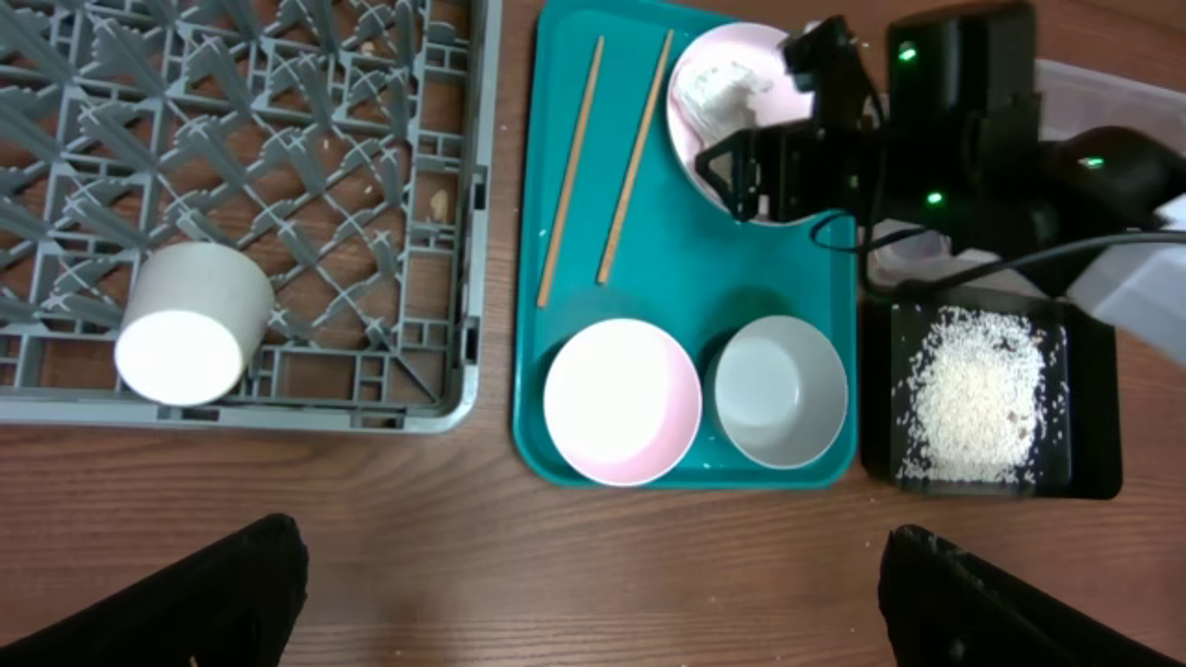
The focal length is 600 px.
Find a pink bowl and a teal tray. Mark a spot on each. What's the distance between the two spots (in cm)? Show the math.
Pink bowl: pixel (623, 406), depth ≈ 46.3 cm
Teal tray: pixel (710, 271), depth ≈ 51.9 cm
Offset across the image ≈ 13.4 cm
Depth offset = 51.9 - 46.3 = 5.6 cm
Straight-line distance = √(offset across the image² + depth offset²) = √(13.4² + 5.6²) = 14.5 cm
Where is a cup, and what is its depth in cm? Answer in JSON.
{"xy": [199, 299], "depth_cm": 31.9}
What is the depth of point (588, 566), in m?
0.466
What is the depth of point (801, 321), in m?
0.500
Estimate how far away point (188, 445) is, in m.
0.401
